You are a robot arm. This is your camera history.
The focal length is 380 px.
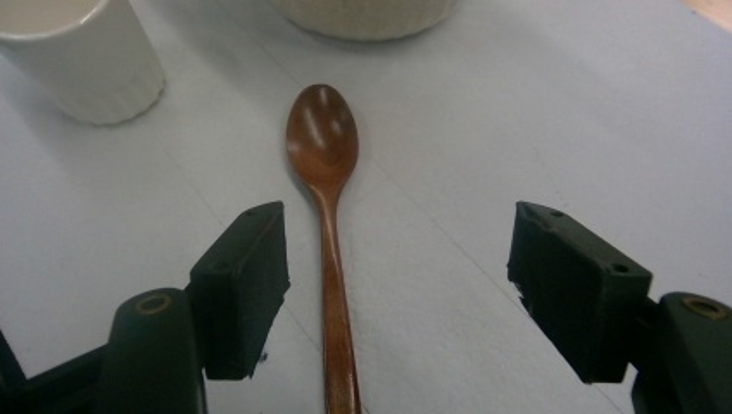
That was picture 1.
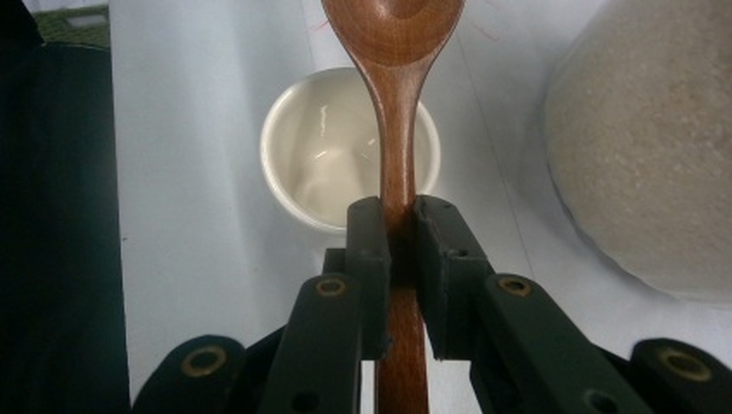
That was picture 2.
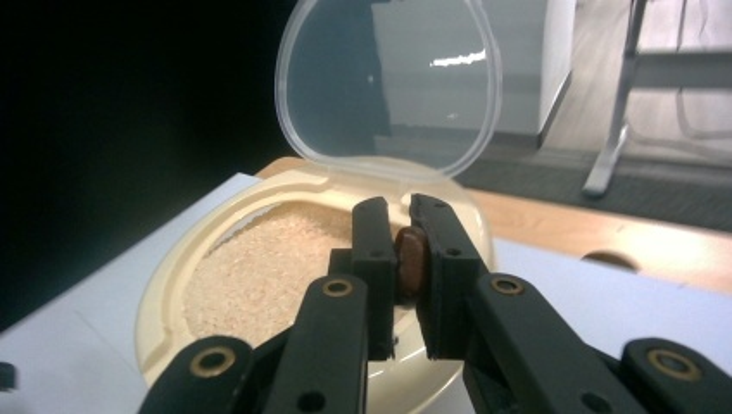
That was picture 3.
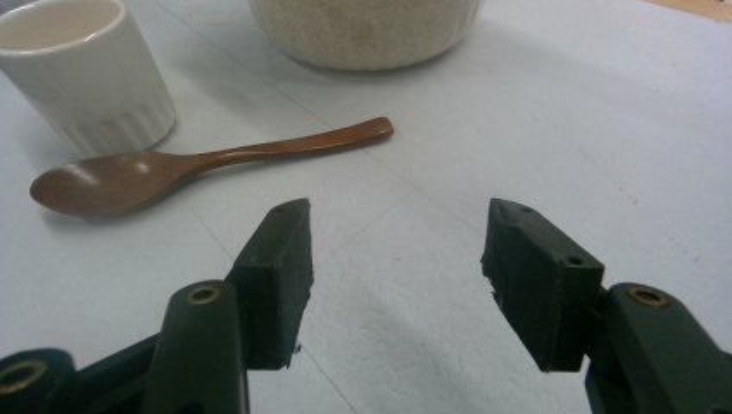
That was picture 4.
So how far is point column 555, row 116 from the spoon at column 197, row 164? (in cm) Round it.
21
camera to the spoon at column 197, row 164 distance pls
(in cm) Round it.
20
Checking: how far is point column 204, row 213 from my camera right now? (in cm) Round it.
19
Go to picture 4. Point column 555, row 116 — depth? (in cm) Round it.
23
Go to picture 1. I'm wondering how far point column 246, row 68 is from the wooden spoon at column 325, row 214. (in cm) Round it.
12
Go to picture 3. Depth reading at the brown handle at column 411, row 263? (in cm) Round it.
9
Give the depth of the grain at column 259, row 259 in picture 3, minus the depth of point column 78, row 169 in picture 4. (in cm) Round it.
4
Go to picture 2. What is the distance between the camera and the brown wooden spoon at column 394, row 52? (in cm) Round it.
9
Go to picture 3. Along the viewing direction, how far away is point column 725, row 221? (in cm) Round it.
125
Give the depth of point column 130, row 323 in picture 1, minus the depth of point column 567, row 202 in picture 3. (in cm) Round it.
-144
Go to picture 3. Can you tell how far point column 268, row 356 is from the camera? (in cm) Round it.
6
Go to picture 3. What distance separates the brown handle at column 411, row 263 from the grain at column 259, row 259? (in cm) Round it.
16
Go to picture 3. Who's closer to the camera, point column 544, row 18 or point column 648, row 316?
point column 648, row 316
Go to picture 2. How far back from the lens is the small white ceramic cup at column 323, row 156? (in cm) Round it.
19
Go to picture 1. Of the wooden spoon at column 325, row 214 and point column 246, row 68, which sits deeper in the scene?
point column 246, row 68
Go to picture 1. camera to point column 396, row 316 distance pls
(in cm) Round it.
20
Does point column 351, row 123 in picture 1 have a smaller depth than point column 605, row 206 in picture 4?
no
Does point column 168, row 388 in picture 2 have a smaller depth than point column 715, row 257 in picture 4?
yes
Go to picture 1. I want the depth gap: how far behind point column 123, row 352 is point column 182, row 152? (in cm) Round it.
17
